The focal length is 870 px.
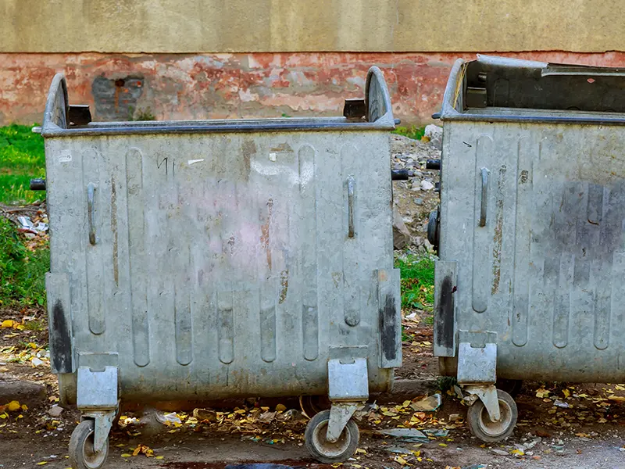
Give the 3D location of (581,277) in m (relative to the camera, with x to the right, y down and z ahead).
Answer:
(1.22, 0.19, 3.96)

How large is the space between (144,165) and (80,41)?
9627 mm

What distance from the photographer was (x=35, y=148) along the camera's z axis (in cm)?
1117

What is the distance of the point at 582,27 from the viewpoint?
12.9 m

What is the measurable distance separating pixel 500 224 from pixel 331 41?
926cm

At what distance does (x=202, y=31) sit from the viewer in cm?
1265

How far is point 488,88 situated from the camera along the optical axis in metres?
5.15

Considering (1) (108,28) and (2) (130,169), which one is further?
(1) (108,28)

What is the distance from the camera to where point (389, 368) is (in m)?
3.89

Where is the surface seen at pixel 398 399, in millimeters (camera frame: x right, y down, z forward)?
(477, 913, 4805)

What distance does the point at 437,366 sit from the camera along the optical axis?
5.13 metres

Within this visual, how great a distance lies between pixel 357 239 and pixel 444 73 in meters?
9.53

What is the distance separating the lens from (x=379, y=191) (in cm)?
377

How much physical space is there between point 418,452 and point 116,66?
32.5 ft

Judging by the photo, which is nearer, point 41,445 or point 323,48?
point 41,445

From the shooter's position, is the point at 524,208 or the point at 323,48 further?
the point at 323,48

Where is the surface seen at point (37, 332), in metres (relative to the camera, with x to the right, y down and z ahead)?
(-1.82, 0.65, 5.76)

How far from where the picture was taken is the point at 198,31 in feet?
41.5

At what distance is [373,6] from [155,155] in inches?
379

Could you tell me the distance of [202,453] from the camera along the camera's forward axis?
4051mm

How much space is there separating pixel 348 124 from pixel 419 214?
13.8ft
